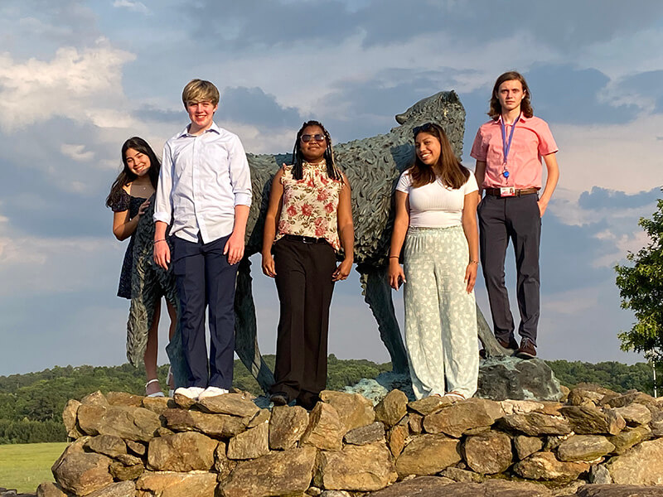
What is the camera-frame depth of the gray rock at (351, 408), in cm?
531.6
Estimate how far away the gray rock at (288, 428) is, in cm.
511.3
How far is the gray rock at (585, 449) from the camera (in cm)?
519.5
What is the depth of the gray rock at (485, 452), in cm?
520.3
